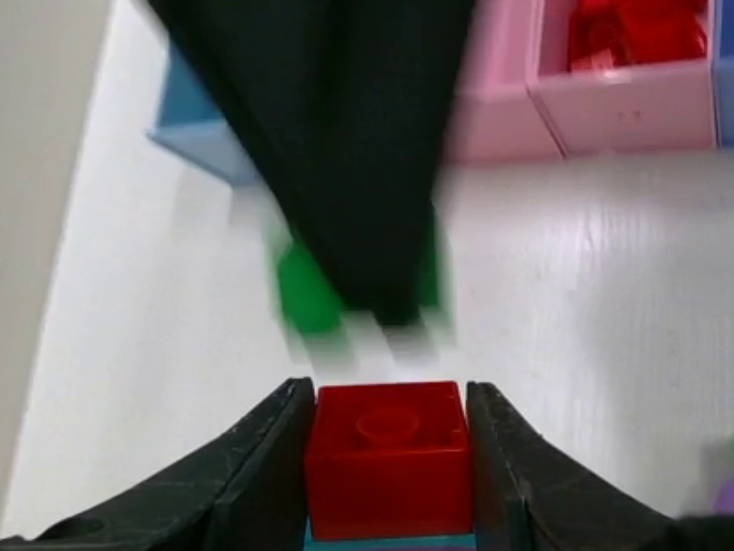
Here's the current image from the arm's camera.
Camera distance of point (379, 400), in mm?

~145 mm

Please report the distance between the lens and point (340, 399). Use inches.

~5.7 in

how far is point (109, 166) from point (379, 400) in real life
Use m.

~0.449 m

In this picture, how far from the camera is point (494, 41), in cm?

~40.2 cm

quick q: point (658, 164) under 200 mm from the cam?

no

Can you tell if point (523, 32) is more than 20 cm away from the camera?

yes

